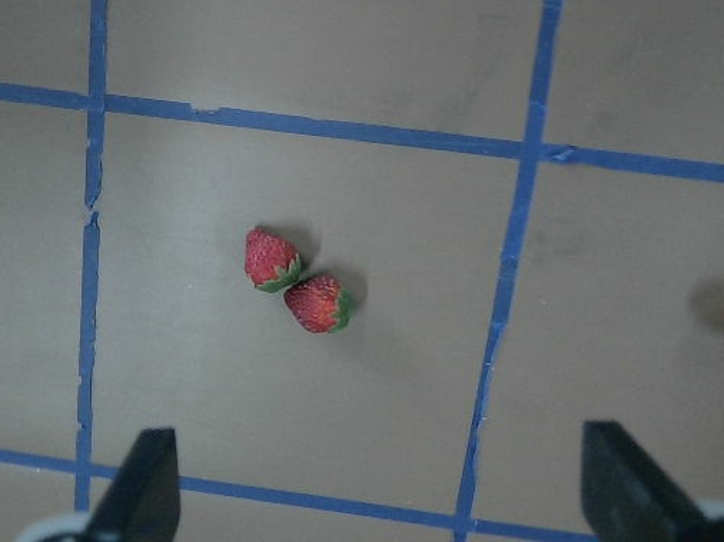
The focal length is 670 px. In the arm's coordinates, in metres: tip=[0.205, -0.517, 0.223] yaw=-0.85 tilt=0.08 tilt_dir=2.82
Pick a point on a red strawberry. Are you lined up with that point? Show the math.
Red strawberry: pixel (318, 302)
Going straight down, the gripper lands at: (376, 244)
Offset right in the picture ≈ -0.033 m
Offset up in the picture ≈ -0.027 m
Picture right, in the arm's axes = (cos(yaw), sin(yaw)) = (cos(-0.85), sin(-0.85)) = (0.660, -0.751)
Picture up, in the arm's axes = (-sin(yaw), cos(yaw)) = (0.751, 0.660)
Move = offset right × picture right + offset up × picture up = -0.033 × (0.660, -0.751) + (-0.027) × (0.751, 0.660) = (-0.042, 0.007) m
Goal = tip + move = (0.205, -0.517) + (-0.042, 0.007) = (0.163, -0.510) m
Distance to move = √((-0.042)² + 0.007²) = 0.043 m
Lined up (within 0.02 m)? 0.043 ≥ 0.02, so no
